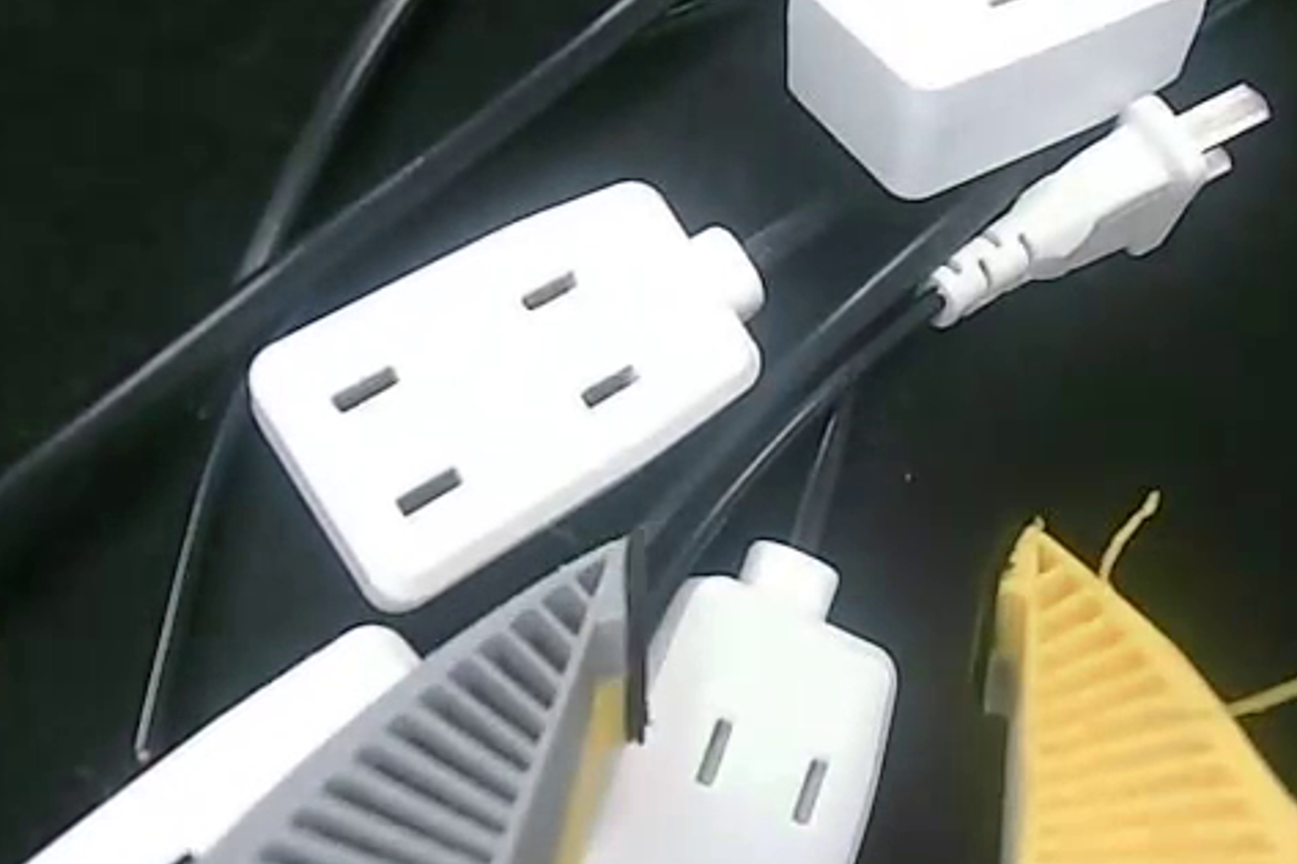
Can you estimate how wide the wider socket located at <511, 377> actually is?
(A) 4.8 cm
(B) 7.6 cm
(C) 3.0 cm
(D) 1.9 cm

C

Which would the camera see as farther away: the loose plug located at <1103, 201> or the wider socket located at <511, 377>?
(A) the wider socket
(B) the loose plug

B

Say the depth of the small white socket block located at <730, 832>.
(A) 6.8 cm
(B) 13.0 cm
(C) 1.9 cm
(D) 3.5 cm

B

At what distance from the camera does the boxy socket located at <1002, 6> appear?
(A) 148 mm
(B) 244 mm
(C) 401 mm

A

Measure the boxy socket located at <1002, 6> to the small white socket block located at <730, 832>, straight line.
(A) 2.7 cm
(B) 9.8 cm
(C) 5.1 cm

B

